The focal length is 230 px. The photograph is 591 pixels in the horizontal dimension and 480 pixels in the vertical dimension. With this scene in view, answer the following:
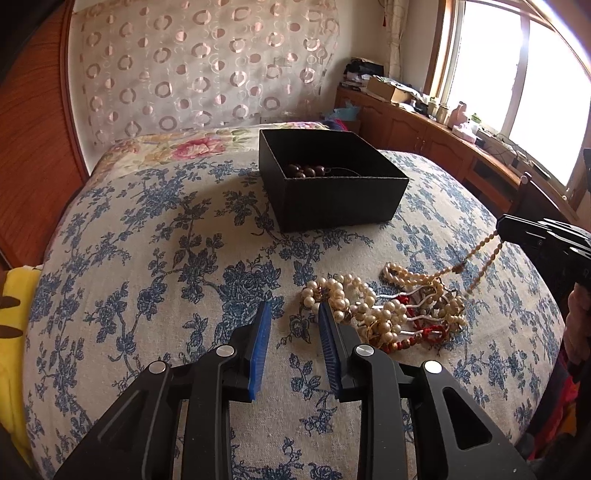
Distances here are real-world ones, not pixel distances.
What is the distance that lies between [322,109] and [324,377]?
2337 millimetres

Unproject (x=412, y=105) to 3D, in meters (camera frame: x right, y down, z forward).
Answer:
(0.920, -1.148, 1.338)

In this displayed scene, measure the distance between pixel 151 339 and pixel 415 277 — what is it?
214 millimetres

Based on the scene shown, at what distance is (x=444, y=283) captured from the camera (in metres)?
0.186

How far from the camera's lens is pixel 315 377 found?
125 mm

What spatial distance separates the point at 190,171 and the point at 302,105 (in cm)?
201.6

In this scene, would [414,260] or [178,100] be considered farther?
[178,100]

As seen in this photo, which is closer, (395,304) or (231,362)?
(231,362)

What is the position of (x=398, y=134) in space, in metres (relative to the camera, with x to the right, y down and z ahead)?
(0.761, -0.863, 1.387)

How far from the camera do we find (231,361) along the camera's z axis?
0.244 ft

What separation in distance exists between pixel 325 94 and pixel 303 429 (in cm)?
237.8

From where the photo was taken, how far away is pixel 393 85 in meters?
1.251

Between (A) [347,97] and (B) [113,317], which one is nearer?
(B) [113,317]

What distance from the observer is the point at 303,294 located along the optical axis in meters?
0.156

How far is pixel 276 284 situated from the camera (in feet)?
0.557

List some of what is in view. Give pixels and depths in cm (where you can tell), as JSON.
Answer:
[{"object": "thin cream bead necklace", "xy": [481, 245]}, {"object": "yellow cushion", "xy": [11, 314]}, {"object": "open black box", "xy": [332, 185], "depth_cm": 17.8}, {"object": "blue-flowered bedspread", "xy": [166, 259], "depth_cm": 17.3}, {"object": "cluttered wooden cabinet", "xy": [443, 140], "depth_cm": 106.3}]

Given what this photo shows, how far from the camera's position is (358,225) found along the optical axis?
22.7 centimetres

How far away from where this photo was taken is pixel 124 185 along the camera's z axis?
0.246m
